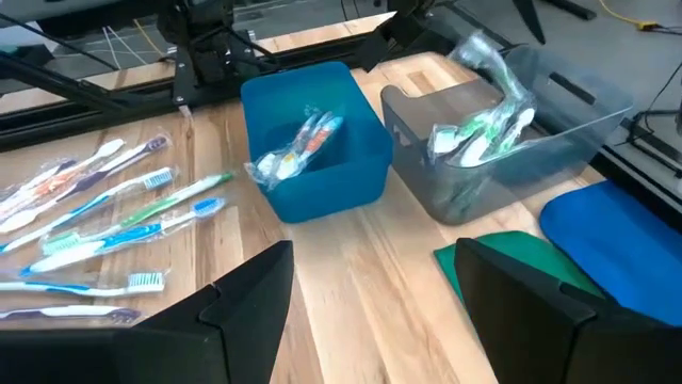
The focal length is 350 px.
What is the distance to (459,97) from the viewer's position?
38.9 cm

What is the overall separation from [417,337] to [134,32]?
2.910m

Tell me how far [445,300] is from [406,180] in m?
0.127

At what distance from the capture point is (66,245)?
12.74 inches

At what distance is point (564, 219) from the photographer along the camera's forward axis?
1.013 ft

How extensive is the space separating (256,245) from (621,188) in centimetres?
35.2

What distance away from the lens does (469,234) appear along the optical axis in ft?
1.021

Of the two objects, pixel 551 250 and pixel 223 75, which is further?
pixel 223 75

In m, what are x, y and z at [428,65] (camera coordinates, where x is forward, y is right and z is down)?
(0.523, 0.124, -0.192)

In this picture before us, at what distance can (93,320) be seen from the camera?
28.1 centimetres

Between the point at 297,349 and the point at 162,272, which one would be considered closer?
the point at 297,349

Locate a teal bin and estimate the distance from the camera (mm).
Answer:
[314, 127], 391 mm

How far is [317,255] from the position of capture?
12.14 inches

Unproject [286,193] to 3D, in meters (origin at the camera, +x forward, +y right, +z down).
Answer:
(0.297, -0.053, 0.002)

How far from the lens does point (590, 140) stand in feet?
0.976

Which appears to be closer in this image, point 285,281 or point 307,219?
point 285,281

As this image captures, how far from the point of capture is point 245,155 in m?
0.414

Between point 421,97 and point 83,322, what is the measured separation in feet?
1.217
